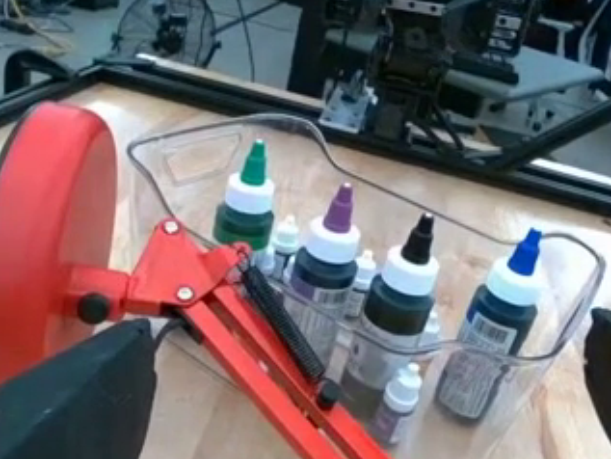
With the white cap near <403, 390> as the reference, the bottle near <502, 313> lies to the right in the picture.
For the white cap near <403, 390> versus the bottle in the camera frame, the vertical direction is down.
